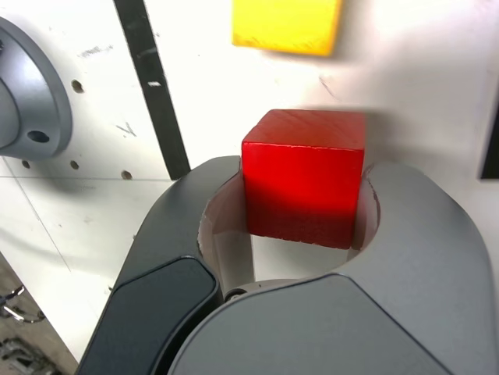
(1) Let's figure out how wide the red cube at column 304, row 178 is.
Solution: 4 cm
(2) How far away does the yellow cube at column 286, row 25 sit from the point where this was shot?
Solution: 11 cm
